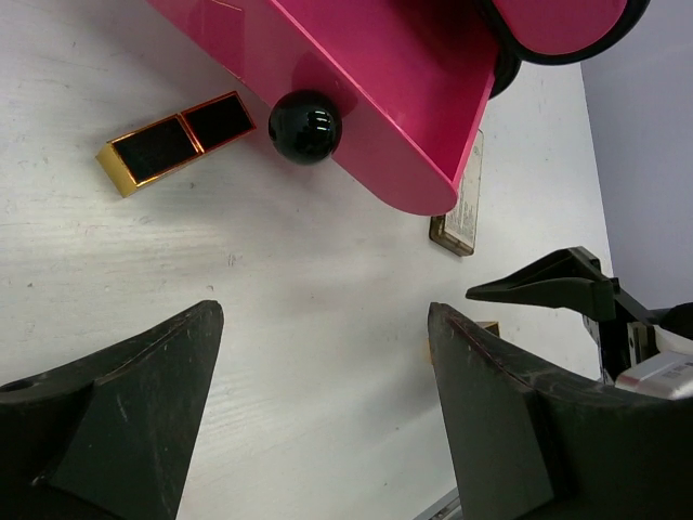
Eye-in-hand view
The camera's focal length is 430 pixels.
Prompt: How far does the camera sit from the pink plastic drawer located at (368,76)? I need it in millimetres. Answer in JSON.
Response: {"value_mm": 230}

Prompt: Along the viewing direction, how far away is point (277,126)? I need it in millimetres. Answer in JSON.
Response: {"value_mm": 167}

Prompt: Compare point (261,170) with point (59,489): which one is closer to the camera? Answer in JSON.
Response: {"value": "point (59,489)"}

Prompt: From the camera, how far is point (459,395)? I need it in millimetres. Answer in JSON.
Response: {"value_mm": 111}

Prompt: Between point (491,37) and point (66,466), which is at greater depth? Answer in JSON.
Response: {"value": "point (491,37)"}

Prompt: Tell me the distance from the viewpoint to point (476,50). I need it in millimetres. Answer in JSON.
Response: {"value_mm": 248}

